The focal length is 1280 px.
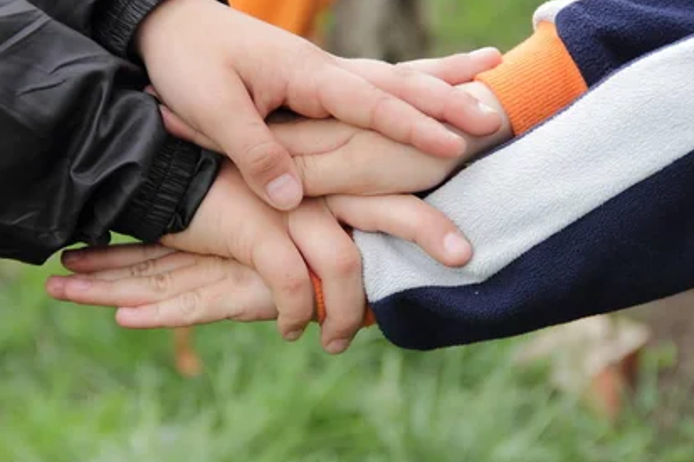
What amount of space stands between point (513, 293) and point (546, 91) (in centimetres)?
28

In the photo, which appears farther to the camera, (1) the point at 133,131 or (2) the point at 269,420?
(2) the point at 269,420

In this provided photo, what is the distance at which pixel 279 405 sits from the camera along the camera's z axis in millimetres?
2833

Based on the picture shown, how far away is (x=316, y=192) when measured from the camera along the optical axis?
163 cm

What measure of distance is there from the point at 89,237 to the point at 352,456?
54.2 inches

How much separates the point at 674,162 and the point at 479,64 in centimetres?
35

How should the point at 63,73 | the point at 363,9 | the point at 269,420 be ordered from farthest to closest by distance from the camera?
the point at 363,9
the point at 269,420
the point at 63,73

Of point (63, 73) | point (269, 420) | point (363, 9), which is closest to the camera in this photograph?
point (63, 73)

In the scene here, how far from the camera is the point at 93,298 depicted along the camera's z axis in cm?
164

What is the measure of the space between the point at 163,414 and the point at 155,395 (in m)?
0.05

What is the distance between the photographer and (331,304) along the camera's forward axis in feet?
5.20

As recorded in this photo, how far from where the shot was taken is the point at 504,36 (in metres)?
4.61

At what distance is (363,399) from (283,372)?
21 centimetres

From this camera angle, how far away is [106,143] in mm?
1469

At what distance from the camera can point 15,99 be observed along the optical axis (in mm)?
1407

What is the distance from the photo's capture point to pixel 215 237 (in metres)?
1.61

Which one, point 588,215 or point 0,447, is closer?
point 588,215

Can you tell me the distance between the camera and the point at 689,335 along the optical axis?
3.10m

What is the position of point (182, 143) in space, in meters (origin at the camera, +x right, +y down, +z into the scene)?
(-0.20, -0.11, 1.58)

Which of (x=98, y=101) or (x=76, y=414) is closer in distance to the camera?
(x=98, y=101)

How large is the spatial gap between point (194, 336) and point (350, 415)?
0.49 m

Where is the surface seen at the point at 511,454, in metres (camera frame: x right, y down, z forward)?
(0.34, 0.46, 2.68)

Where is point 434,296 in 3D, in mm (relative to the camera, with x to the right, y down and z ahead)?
(103, 78, 1525)
